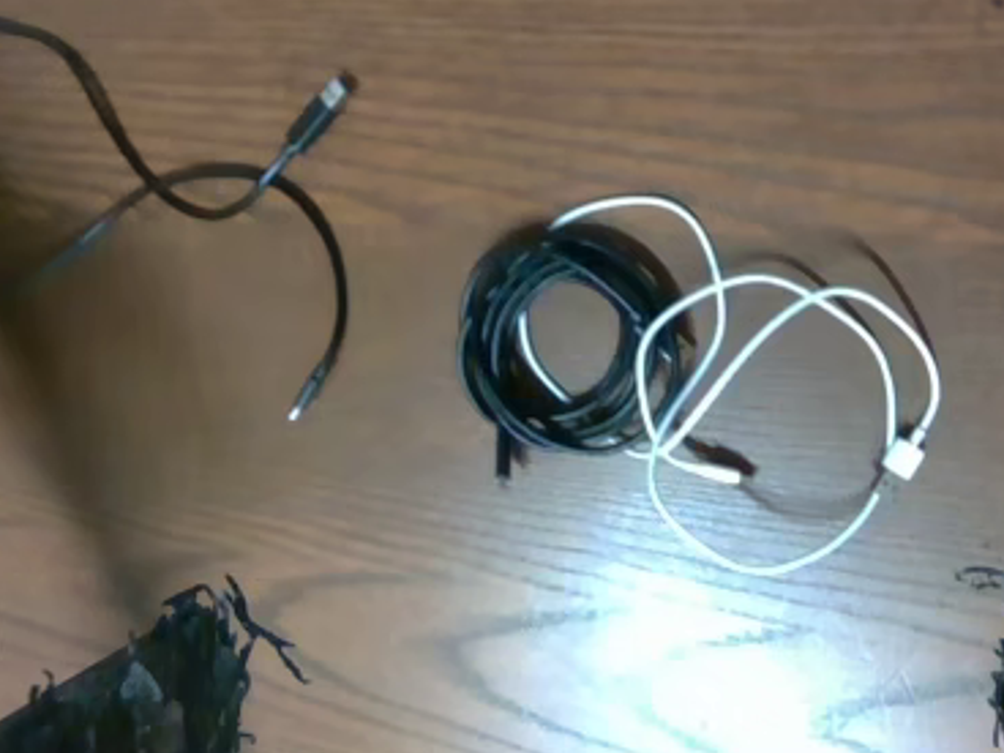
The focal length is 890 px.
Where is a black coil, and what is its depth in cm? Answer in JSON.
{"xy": [587, 255], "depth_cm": 40.5}
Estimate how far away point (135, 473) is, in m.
0.501
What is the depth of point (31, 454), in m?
0.520
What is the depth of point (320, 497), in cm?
46.9
